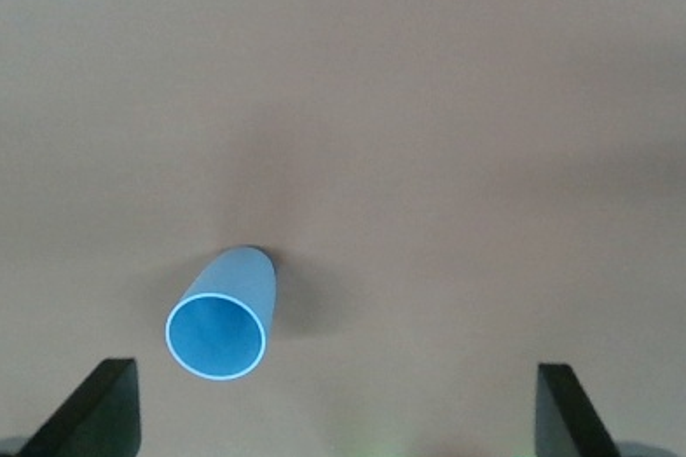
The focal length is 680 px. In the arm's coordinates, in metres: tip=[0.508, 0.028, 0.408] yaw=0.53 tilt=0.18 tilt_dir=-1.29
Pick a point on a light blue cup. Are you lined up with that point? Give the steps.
Light blue cup: at (219, 323)
Going straight down, the gripper lands at: (391, 64)
Gap right in the picture: about -0.149 m
Gap up in the picture: about -0.214 m
Picture right, in the arm's axes = (cos(yaw), sin(yaw)) = (cos(0.53), sin(0.53)) = (0.863, 0.506)
Picture up, in the arm's axes = (-sin(yaw), cos(yaw)) = (-0.506, 0.863)
Move = gap right * picture right + gap up * picture up = -0.149 * (0.863, 0.506) + (-0.214) * (-0.506, 0.863) = (-0.020, -0.260) m
Goal = tip + move = (0.508, 0.028) + (-0.020, -0.260) = (0.488, -0.232) m
Length of the move = sqrt((-0.020)^2 + (-0.260)^2) = 0.261 m
Lined up (within 0.02 m)? 0.261 >= 0.02, so no
